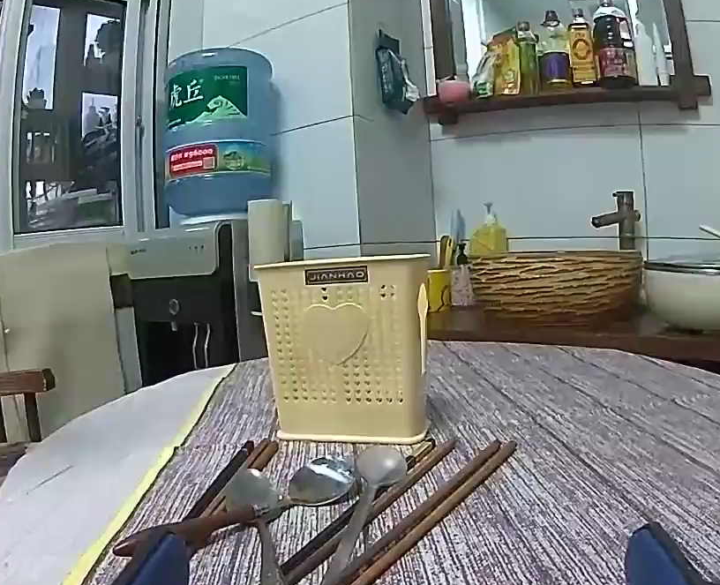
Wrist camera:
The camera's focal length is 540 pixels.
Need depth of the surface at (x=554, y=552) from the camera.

245 mm

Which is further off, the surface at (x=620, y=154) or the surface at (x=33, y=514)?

The surface at (x=620, y=154)

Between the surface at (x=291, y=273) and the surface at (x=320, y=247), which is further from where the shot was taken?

The surface at (x=320, y=247)

